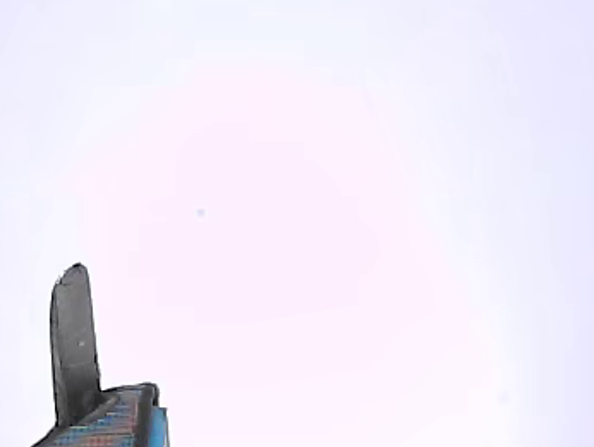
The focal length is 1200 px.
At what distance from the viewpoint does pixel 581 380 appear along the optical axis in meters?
0.284

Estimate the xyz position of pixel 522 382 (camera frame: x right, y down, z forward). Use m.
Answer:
(0.055, 0.039, 0.284)

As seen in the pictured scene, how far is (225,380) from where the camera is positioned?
11.19 inches

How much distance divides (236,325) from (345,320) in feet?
0.088

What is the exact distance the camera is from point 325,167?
1.004 feet

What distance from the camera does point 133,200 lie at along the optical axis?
0.303m

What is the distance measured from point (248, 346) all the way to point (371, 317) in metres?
0.031

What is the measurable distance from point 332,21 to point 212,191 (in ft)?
0.198

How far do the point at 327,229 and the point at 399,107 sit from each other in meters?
0.040

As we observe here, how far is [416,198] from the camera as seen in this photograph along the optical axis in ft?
0.996

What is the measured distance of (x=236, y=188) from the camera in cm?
30.4

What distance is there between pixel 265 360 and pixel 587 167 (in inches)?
3.92

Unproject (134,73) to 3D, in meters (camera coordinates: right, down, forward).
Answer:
(-0.044, -0.041, 0.318)

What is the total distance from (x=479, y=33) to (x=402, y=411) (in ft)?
0.357

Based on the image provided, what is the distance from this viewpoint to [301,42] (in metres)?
0.321

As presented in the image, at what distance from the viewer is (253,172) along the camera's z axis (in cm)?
30.6

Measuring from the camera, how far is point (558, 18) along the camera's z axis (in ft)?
1.068

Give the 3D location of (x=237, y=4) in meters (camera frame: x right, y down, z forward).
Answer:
(-0.016, -0.061, 0.327)
